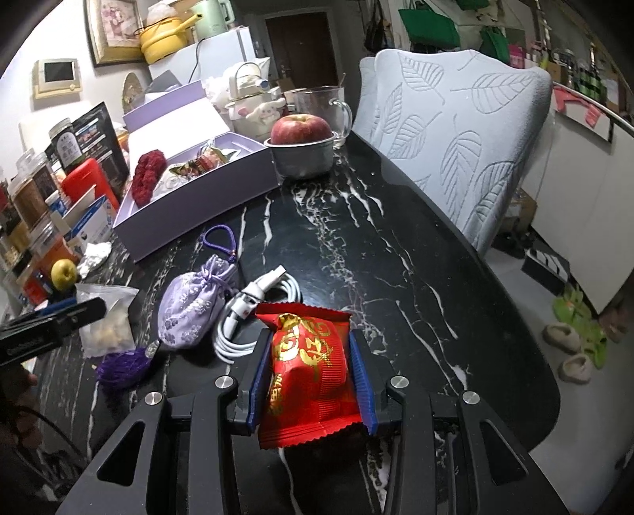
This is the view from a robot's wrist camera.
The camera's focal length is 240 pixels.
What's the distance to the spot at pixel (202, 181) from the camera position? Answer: 25.5 centimeters
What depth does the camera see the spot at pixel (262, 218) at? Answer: 26.4 centimeters
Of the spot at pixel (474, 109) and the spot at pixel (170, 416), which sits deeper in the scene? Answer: The spot at pixel (474, 109)
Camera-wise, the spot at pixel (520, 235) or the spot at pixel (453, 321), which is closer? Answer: The spot at pixel (453, 321)
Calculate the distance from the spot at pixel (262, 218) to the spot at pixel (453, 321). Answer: 21.4 centimeters
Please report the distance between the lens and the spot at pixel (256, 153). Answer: 26.9 centimeters
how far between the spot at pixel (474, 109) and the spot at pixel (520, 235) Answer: 132.0 centimeters
